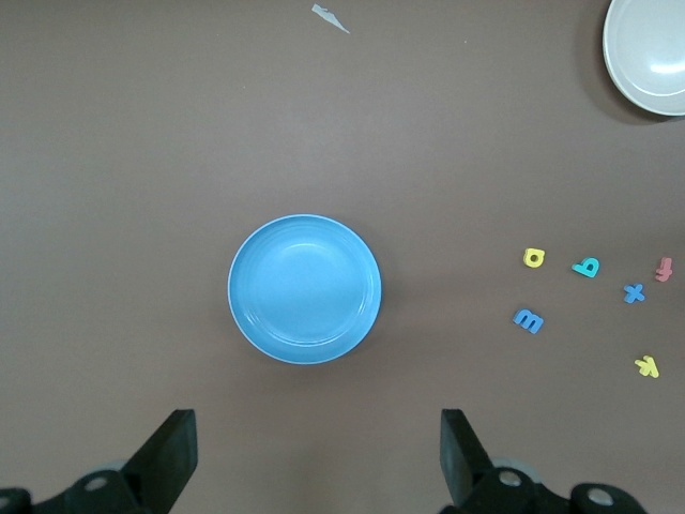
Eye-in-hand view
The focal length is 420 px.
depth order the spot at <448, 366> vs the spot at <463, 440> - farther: The spot at <448, 366>.
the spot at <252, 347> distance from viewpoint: 56.9 centimeters.
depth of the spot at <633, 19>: 51.9 centimeters.
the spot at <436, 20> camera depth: 51.9 centimeters.
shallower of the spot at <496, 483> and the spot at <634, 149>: The spot at <496, 483>.
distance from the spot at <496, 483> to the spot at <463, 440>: 2.2 centimeters.
